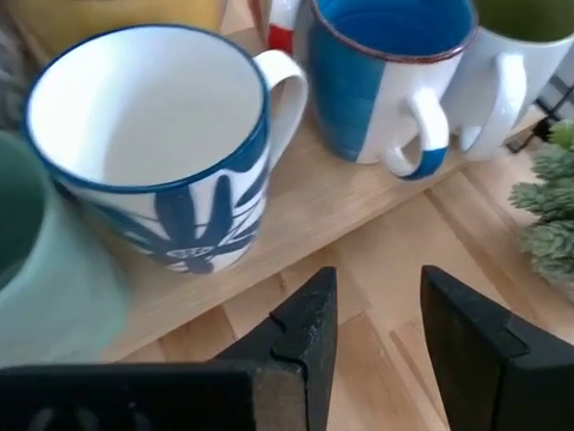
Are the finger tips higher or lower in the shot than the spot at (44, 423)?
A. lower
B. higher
B. higher

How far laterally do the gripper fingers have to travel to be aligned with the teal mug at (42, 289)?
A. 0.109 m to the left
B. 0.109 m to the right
A. 0.109 m to the left

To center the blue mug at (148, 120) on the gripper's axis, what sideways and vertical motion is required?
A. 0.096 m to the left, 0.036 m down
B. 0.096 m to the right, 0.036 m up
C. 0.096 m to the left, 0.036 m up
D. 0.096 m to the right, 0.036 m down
C. 0.096 m to the left, 0.036 m up

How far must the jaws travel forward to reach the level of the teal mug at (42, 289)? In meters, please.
0.014 m

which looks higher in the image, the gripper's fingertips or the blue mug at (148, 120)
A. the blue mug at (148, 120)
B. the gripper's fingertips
A. the blue mug at (148, 120)

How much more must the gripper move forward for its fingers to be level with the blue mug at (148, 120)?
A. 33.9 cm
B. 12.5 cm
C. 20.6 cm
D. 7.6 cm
D. 7.6 cm

